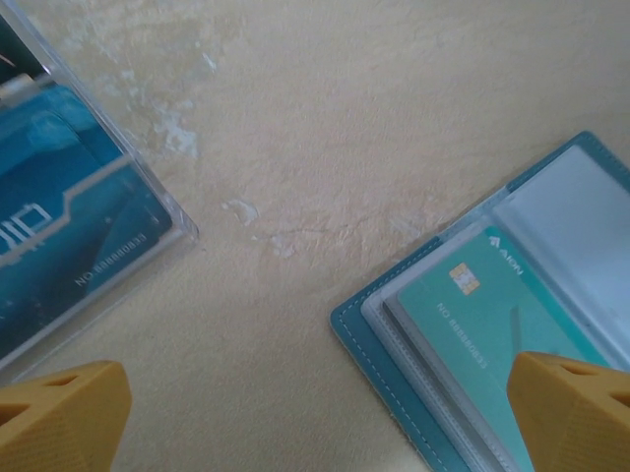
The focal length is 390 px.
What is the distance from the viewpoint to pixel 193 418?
135 millimetres

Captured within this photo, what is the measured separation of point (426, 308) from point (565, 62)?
16.7 centimetres

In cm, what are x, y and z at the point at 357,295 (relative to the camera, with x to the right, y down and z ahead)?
(1.8, 2.4, 15.1)

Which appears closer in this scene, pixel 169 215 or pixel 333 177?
pixel 169 215

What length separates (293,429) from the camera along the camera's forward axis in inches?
5.38

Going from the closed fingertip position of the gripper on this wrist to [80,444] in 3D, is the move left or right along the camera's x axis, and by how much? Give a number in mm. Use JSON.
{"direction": "left", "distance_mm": 48}

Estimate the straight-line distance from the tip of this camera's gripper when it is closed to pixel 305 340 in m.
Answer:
0.05

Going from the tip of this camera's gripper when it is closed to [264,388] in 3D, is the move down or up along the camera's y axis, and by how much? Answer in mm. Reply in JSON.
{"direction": "down", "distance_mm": 23}

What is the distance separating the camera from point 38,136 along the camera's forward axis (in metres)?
0.11

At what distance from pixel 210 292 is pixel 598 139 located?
195 mm

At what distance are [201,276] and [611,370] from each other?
128 mm

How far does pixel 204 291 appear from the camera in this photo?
149mm

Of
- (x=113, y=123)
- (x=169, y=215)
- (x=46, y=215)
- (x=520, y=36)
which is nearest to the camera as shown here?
(x=46, y=215)

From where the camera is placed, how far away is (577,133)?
0.630ft

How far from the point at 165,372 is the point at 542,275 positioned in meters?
0.15

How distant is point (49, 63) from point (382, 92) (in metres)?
0.14

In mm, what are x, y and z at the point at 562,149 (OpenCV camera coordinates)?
(121, -40, 182)

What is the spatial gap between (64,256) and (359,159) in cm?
12.1

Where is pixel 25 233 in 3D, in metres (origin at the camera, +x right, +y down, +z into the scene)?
(-0.087, 0.000, 0.116)

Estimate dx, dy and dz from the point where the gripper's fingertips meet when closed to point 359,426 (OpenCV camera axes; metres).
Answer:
(0.017, 0.036, 0.045)

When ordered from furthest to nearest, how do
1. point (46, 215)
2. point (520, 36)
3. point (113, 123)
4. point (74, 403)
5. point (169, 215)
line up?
point (520, 36) > point (113, 123) > point (169, 215) > point (46, 215) > point (74, 403)

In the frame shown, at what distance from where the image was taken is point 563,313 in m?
0.15

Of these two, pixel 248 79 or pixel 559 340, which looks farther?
pixel 248 79

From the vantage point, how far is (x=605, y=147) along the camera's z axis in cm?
19.1

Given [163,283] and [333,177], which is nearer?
[163,283]

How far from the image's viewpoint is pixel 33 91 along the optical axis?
11.1cm

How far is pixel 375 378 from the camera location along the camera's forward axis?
0.14 meters
